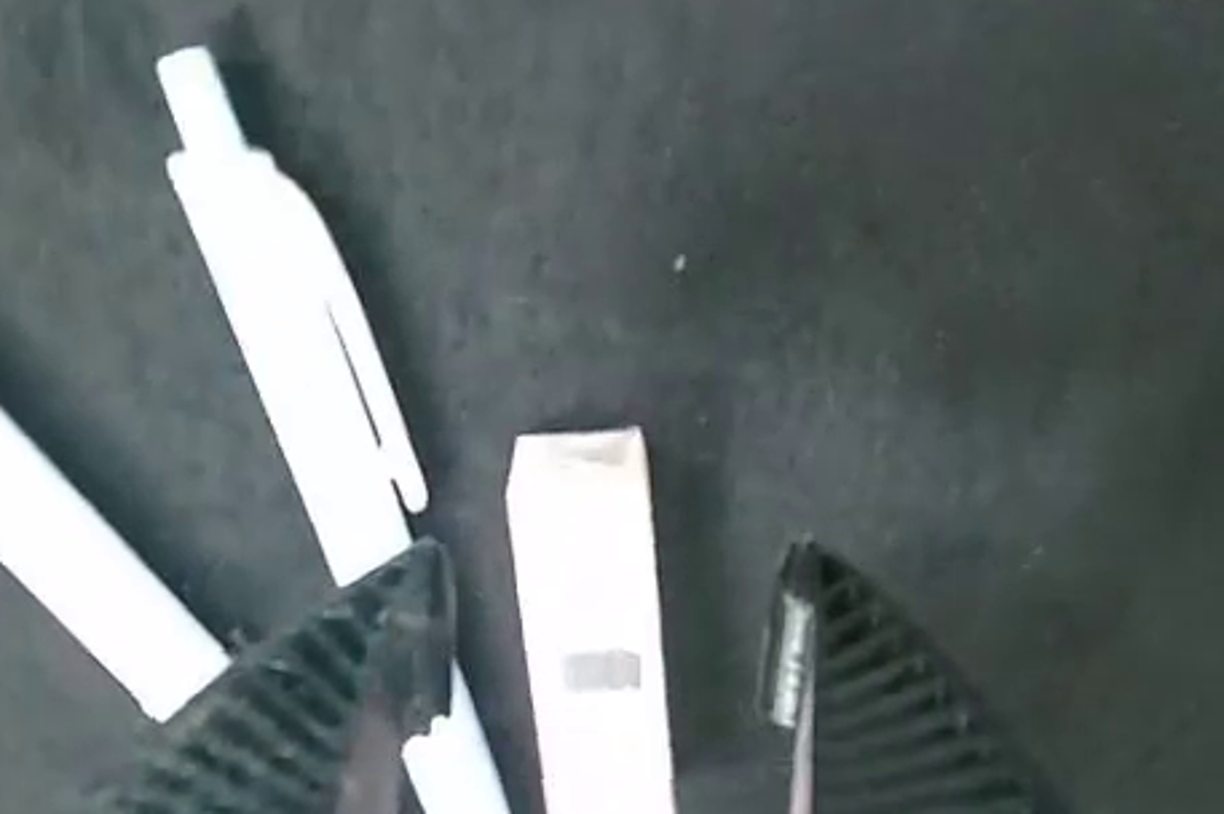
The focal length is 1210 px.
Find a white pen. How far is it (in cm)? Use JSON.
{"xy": [271, 319], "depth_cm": 14.2}
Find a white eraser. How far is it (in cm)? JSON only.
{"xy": [595, 681], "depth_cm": 15.0}
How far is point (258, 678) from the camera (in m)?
0.112
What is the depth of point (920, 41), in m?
0.131
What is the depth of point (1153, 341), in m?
0.145
